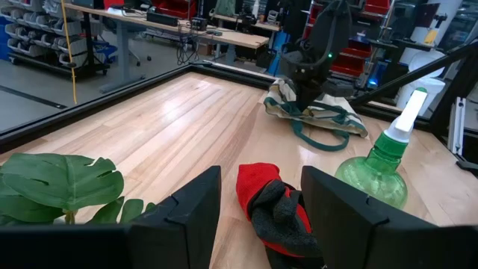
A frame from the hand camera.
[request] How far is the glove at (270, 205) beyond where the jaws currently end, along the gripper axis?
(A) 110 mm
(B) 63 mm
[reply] (A)
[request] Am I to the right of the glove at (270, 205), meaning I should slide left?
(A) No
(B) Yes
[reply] (A)
